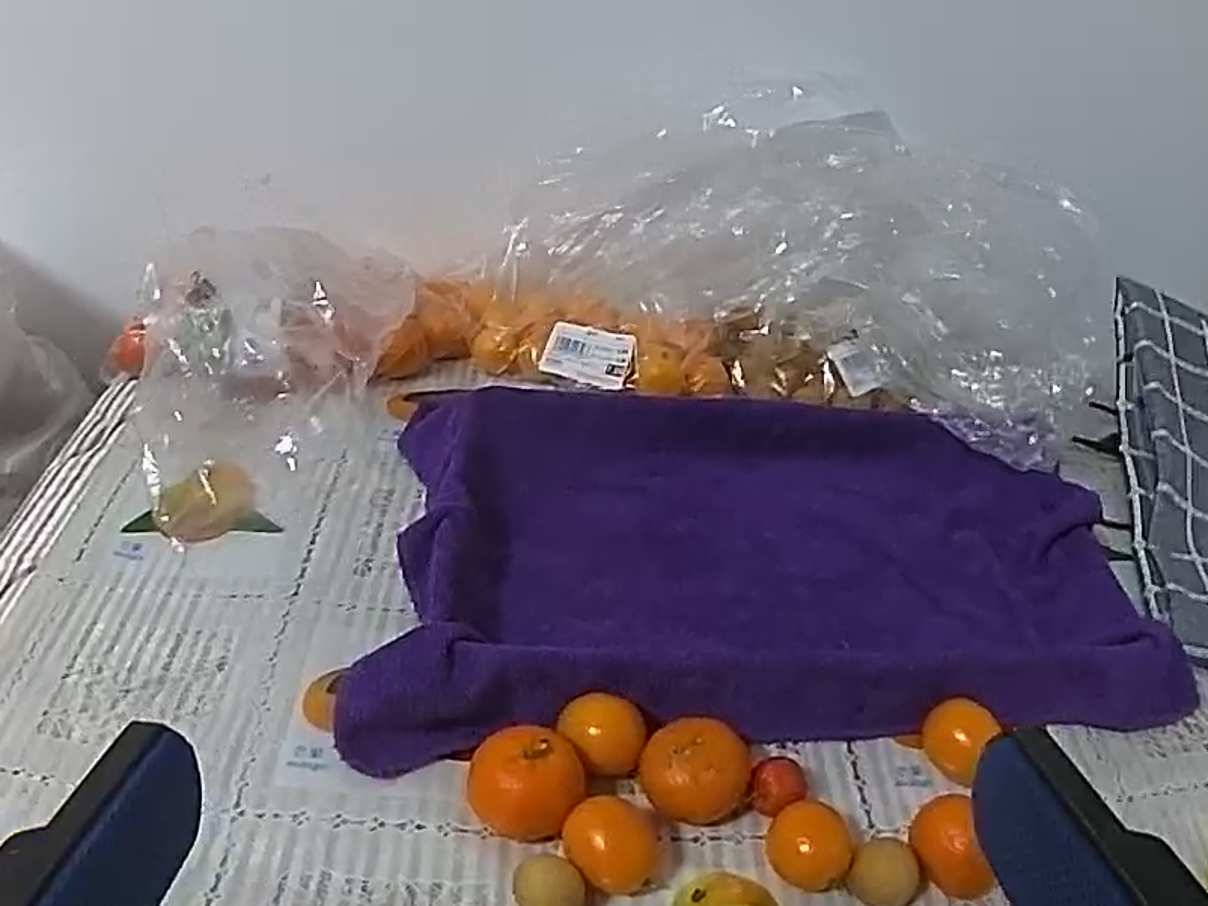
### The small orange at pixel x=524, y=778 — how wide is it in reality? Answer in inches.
1.6 inches

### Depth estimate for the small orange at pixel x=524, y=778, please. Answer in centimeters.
30.9 centimeters

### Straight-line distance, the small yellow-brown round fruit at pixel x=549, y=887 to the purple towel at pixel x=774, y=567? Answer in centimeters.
22.0 centimeters

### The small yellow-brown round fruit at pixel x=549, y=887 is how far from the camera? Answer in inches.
11.3 inches

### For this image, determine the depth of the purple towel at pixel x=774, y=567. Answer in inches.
18.0 inches

